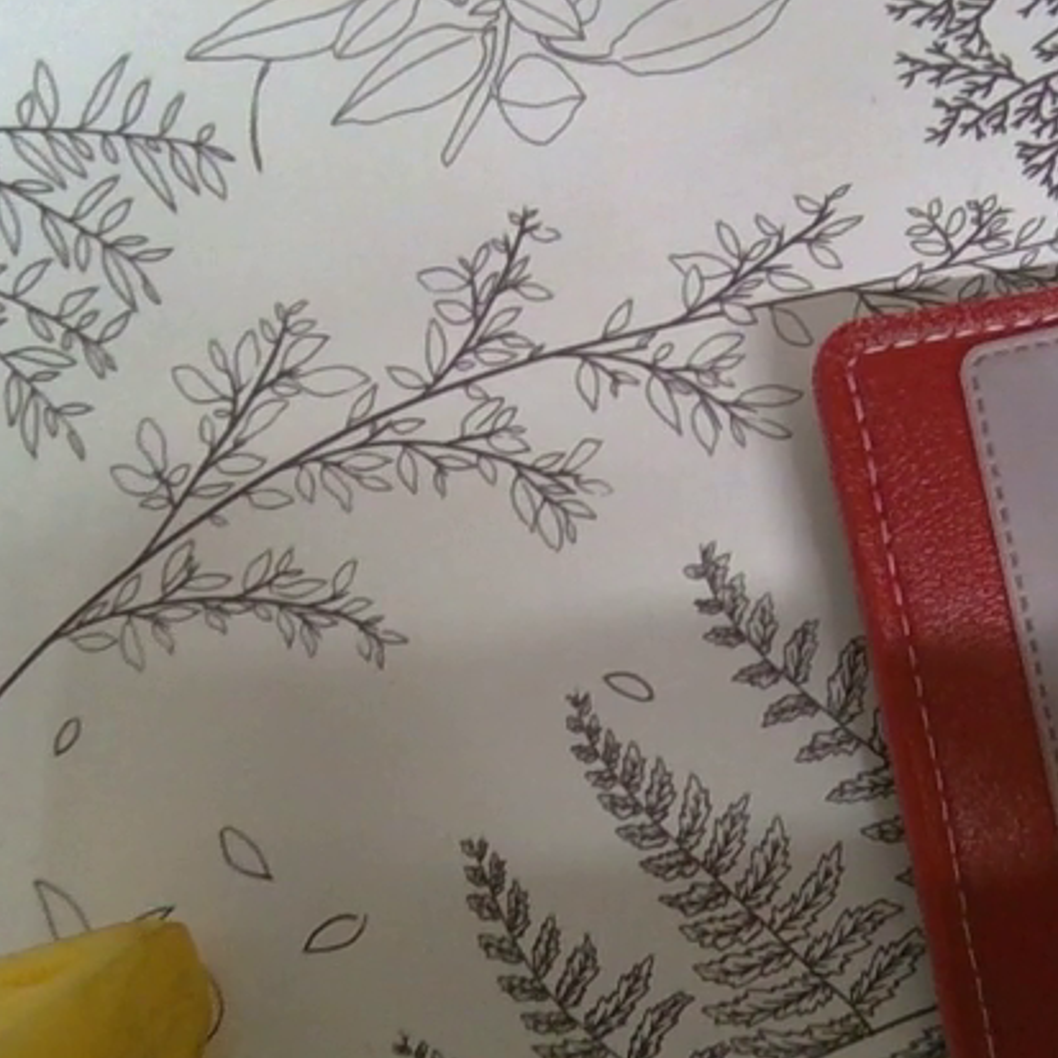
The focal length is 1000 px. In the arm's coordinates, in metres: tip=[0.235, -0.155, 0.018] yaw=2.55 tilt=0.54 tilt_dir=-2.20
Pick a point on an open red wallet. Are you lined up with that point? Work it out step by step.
Open red wallet: at (926, 646)
Where the gripper would land: (694, 942)
Offset right in the image ≈ 0.022 m
Offset up in the image ≈ 0.029 m
Image right, in the arm's axes = (cos(yaw), sin(yaw)) = (cos(2.55), sin(2.55)) = (-0.830, 0.558)
Image up, in the arm's axes = (-sin(yaw), cos(yaw)) = (-0.558, -0.830)
Move = offset right × image right + offset up × image up = 0.022 × (-0.830, 0.558) + 0.029 × (-0.558, -0.830) = (-0.034, -0.012) m
Target = tip + move = (0.235, -0.155) + (-0.034, -0.012) = (0.201, -0.167) m
Length of the move = √((-0.034)² + (-0.012)²) = 0.036 m
Lined up (within 0.02 m)? 0.036 ≥ 0.02, so no
